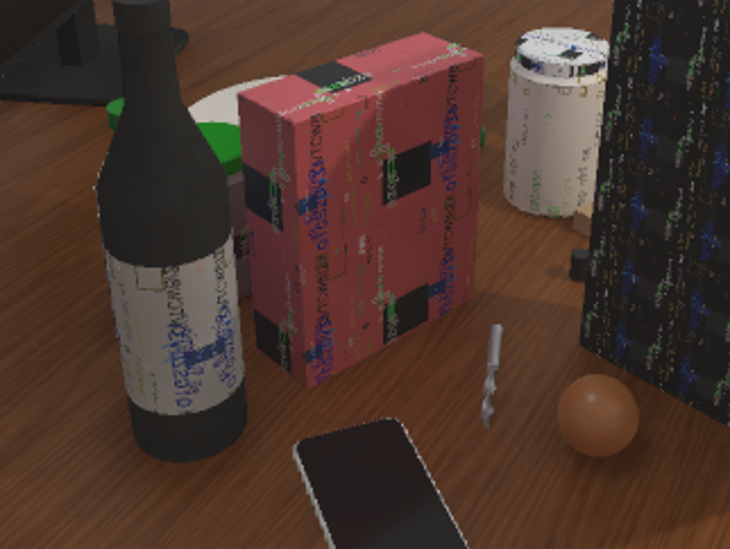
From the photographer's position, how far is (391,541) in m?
0.641

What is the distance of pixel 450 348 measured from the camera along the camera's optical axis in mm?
802

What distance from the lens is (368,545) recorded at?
63.9 centimetres

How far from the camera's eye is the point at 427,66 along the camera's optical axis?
2.363 ft

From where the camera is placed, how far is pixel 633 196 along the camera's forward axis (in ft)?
2.304

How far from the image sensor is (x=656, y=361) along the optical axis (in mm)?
748

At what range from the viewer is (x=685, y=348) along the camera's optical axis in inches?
28.46

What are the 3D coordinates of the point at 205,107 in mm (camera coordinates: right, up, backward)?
(-167, 175, -1116)

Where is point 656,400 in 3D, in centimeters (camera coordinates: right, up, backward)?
(20.5, -8.8, -74.9)

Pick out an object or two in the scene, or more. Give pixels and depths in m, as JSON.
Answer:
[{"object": "ball", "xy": [597, 416], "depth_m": 0.673}, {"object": "jar", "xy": [554, 121], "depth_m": 0.894}]

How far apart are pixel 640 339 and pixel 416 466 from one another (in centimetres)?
18.8

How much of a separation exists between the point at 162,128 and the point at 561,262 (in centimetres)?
41.3

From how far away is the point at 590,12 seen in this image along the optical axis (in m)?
1.398
